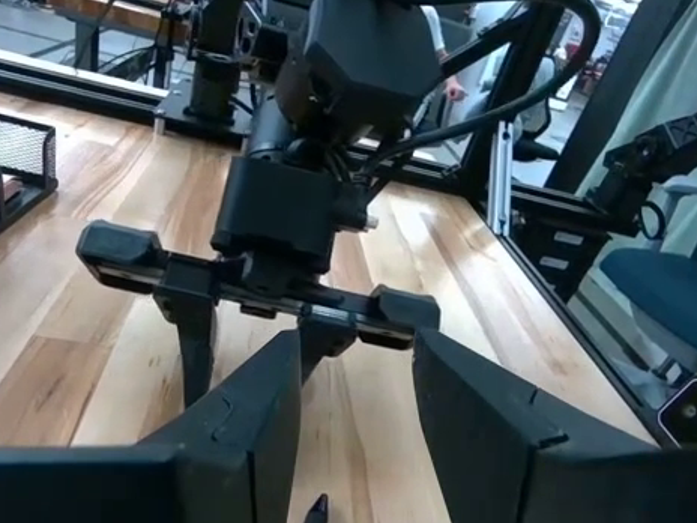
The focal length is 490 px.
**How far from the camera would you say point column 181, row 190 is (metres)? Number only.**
0.468

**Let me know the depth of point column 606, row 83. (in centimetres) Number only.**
292.1

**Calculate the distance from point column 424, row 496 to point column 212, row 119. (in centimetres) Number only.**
51.1

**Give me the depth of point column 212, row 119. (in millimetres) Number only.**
606

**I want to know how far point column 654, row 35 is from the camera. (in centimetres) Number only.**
266.6

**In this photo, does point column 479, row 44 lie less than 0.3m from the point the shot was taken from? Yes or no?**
no

